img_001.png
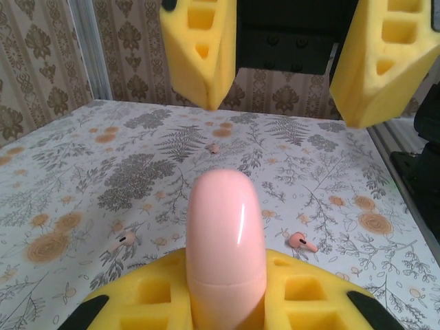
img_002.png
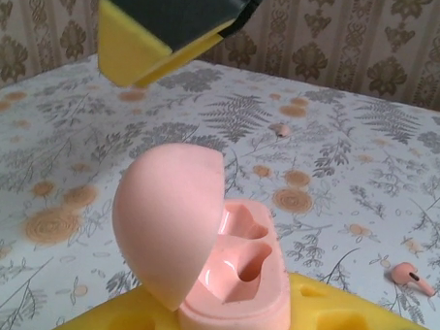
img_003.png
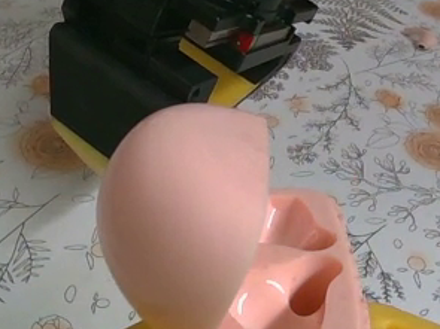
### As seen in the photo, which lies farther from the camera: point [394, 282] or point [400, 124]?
Point [400, 124].

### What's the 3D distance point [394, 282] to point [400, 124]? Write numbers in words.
One hundred thirty-one millimetres.

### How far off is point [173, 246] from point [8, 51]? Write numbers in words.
Three hundred fifty-four millimetres.

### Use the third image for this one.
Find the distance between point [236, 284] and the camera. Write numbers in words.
Sixty-two millimetres.

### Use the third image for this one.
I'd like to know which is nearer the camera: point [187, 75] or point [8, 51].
Point [187, 75].

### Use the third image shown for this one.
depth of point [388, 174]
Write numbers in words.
Three hundred twenty-eight millimetres.

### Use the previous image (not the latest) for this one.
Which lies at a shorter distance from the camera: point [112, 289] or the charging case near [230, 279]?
The charging case near [230, 279].

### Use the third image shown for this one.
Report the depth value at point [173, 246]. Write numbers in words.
Sixty-two millimetres.

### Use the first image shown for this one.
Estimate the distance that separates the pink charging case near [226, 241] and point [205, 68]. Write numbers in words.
Fifty-eight millimetres.

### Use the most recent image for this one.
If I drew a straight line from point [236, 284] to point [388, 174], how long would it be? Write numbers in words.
Two hundred eighty-two millimetres.

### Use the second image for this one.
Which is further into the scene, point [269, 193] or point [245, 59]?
Point [245, 59].

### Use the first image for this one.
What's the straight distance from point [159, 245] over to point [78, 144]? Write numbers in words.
Three hundred twenty-seven millimetres.

